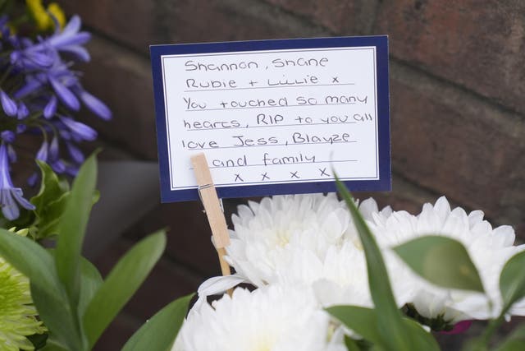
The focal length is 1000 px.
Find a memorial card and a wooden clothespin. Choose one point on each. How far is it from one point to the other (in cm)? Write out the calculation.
Memorial card: at (274, 115), depth ≈ 45.1 cm
Wooden clothespin: at (212, 209), depth ≈ 45.1 cm
Difference in the image plane ≈ 5.0 cm
Depth difference = 45.1 − 45.1 = 0.0 cm
Total distance = √(difference in the image plane² + depth difference²) = √(5.0² + 0.0²) = 5.0 cm
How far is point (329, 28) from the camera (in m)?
0.57
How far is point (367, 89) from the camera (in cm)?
44.9
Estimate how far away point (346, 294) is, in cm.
39.0
